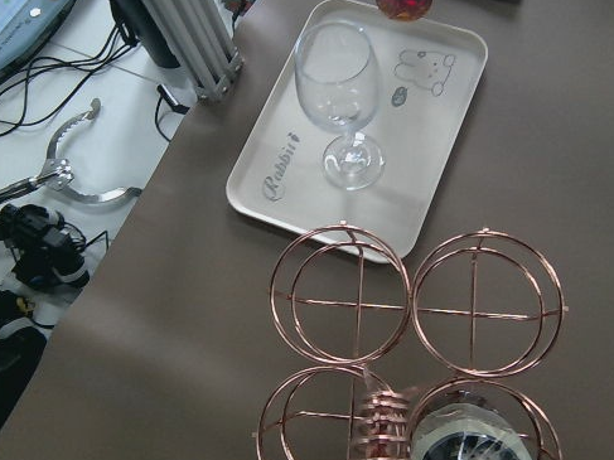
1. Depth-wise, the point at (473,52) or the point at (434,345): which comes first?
From the camera's viewpoint, the closer of the point at (473,52) and the point at (434,345) is the point at (434,345).
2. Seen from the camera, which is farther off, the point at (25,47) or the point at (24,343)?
Of the point at (25,47) and the point at (24,343), the one farther from the camera is the point at (25,47).
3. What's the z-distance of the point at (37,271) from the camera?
From the viewpoint of this photo, the point at (37,271) is 29.5 in away.
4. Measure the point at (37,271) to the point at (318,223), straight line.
Between the point at (37,271) and the point at (318,223), the distance is 14.7 in.
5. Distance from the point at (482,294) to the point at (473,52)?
As the crow flies, the point at (473,52) to the point at (482,294) is 11.4 in.
